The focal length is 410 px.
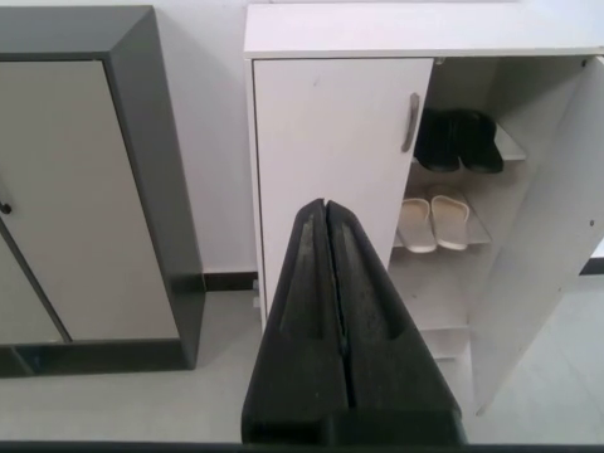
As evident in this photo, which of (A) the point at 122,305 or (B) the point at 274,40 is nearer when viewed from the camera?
(B) the point at 274,40

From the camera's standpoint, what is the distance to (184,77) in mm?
781

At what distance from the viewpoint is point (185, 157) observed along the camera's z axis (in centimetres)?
88.1

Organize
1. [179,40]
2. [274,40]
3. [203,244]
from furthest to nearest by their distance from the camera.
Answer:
1. [203,244]
2. [179,40]
3. [274,40]

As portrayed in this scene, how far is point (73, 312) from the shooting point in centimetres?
79.2

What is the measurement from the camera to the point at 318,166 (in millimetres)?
629

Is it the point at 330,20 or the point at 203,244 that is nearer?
the point at 330,20

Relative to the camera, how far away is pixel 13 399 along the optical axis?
0.879 m

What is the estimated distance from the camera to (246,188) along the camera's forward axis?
0.940 metres

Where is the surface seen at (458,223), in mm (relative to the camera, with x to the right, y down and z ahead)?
(320, -6, 842)

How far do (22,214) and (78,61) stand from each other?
284 millimetres

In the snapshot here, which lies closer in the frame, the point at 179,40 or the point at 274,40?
the point at 274,40

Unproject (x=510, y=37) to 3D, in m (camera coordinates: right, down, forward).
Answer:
(0.294, -0.267, 0.585)

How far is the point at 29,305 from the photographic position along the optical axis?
0.770m

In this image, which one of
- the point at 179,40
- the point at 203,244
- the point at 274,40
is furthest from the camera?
the point at 203,244

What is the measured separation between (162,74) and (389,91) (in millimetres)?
431

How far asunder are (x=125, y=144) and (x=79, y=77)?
0.102m

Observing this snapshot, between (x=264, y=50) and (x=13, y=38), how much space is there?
1.147 ft

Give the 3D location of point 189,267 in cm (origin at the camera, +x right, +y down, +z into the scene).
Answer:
(-25.6, 9.4, 93.1)

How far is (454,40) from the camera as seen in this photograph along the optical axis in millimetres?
568

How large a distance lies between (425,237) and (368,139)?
0.947ft

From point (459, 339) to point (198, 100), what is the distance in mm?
774

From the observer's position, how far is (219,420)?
2.830 ft
